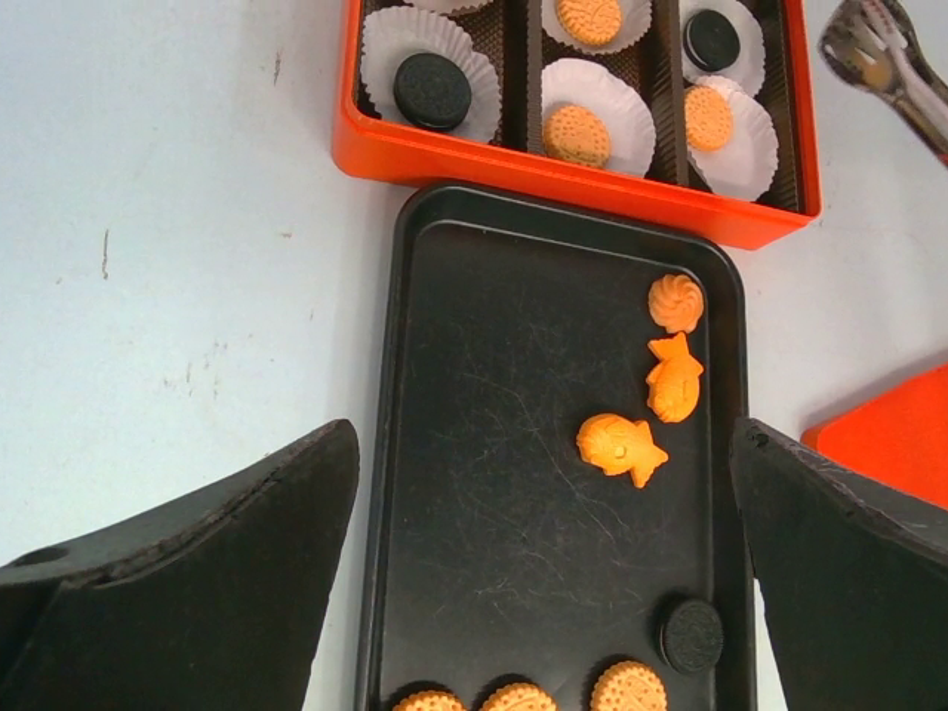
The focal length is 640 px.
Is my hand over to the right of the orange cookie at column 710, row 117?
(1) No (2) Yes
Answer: 1
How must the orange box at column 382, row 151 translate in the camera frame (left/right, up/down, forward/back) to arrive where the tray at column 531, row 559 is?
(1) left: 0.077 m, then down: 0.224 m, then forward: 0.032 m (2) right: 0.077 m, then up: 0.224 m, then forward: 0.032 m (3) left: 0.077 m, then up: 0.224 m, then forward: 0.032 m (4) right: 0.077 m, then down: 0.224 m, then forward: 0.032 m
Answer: 4
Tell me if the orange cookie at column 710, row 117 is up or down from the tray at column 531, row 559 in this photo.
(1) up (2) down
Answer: 1
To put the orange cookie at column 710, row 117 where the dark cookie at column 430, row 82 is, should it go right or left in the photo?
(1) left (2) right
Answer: 1
